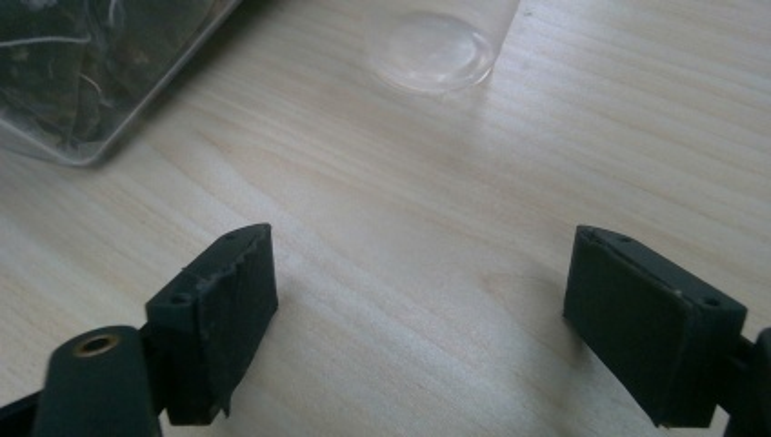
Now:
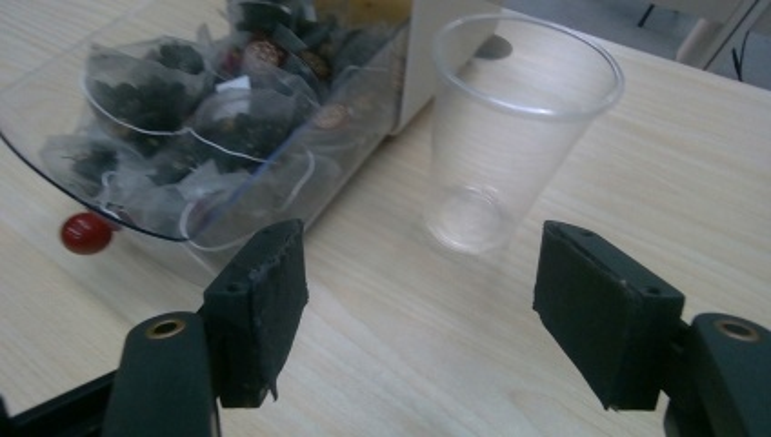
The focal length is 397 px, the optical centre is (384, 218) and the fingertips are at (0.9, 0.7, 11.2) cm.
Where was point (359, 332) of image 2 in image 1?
[257, 204]
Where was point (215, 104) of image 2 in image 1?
out of view
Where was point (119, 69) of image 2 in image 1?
out of view
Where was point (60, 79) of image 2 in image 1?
out of view
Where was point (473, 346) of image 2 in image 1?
[430, 216]
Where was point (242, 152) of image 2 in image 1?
out of view
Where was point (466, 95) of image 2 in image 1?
out of view
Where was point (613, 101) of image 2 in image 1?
out of view
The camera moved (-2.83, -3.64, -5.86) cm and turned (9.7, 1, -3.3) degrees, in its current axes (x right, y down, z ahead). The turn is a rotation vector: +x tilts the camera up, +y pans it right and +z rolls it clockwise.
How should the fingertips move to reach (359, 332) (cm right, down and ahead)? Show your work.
Same point in image 1: (257, 204)
Lens distortion: small
Corrected for the turn = (257, 204) rotated by (-9.7, -1, 3.3) degrees = (247, 264)
Parallax in x = 247 - 359 = -112 px
Pixels from centre = 247 - 384 = -137 px
Depth = (focal length * move right - pixels from centre * move ahead) / parallax = (397 * (-2.83) - (-137) * (-5.86)) / (-112) = (-1123.51 - 802.82) / (-112) = -1926.33 / (-112) = 17.2 cm
Right of the camera = (x - centre x) * depth / focal length = (359 - 384) * 17.2 / 397 = -1.1 cm
Down from the camera = (y - centre y) * depth / focal length = (332 - 218) * 17.2 / 397 = 4.9 cm
From the fingertips = (right, down, depth) - fingertips = (-1.1, 4.9, 17.2) - (0.9, 0.7, 11.2) = (-2.0, 4.2, 6.0) cm
Between the fingers? no
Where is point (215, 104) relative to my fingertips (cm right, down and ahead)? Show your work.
Same point in image 1: out of view, so can't triangulate
Estimated depth: about 16.7 cm
Right of the camera = (x - centre x) * depth / focal length = (215 - 384) * 16.7 / 397 = -7.1 cm
Down from the camera = (y - centre y) * depth / focal length = (104 - 218) * 16.7 / 397 = -4.8 cm
From the fingertips = (right, down, depth) - fingertips = (-7.1, -4.8, 16.7) - (0.9, 0.7, 11.2) = (-8.0, -5.5, 5.5) cm
Between the fingers? no
